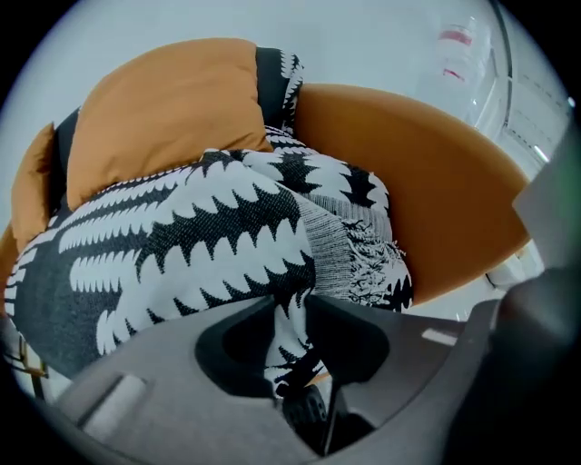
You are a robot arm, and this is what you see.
Prompt: depth from camera for the spot at pixel (273, 169)
Use m.
Response: 0.117 m

Prompt: How far away from the viewer does the spot at pixel (270, 166) sit? Use m.
Response: 0.117 m

Prompt: which of the spot at pixel (350, 179) and the spot at pixel (344, 135) does the camera see from farther away
Response: The spot at pixel (344, 135)

